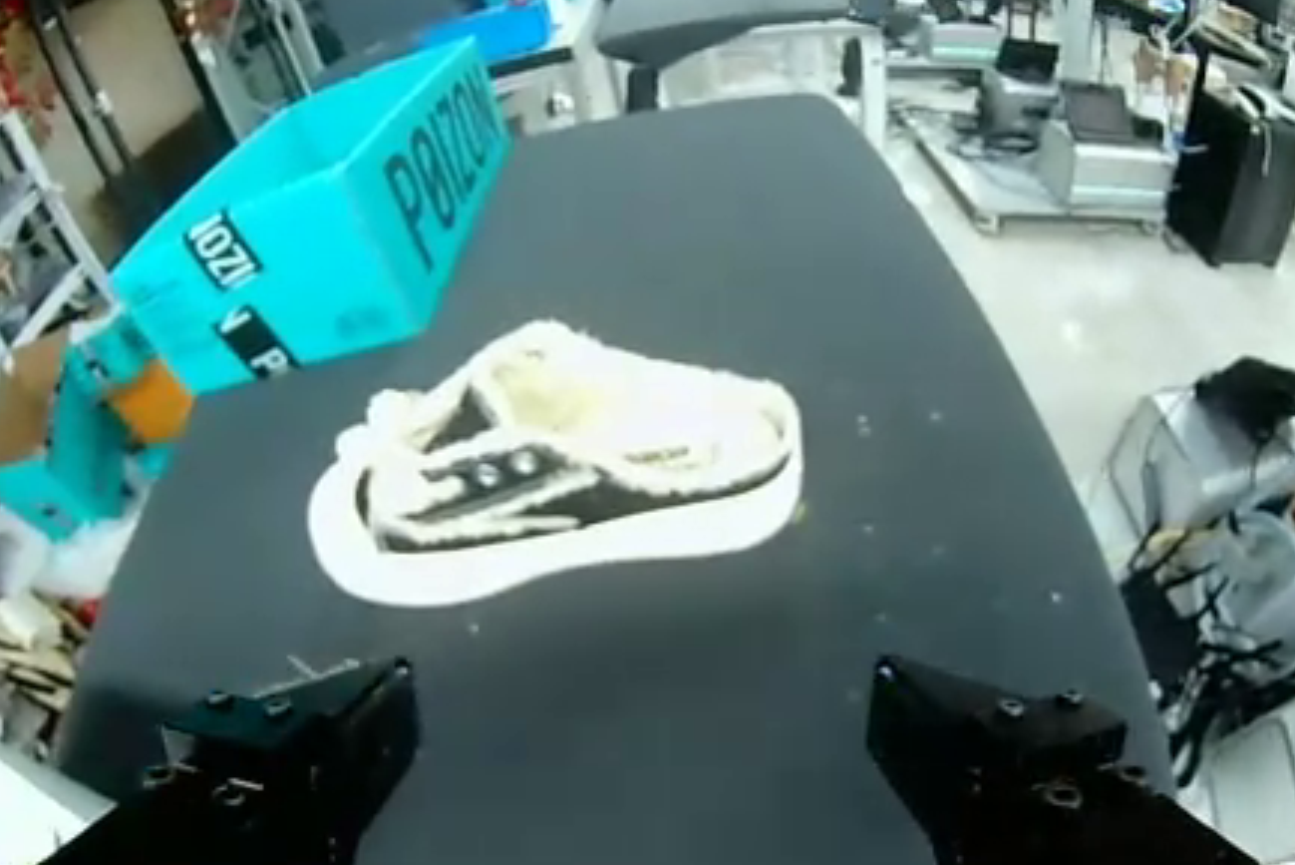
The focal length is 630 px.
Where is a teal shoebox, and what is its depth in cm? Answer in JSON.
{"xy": [318, 237], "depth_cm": 39.6}
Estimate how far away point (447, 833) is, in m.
0.233
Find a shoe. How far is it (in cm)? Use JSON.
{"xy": [566, 453], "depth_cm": 24.5}
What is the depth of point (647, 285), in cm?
46.1
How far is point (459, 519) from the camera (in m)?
0.265
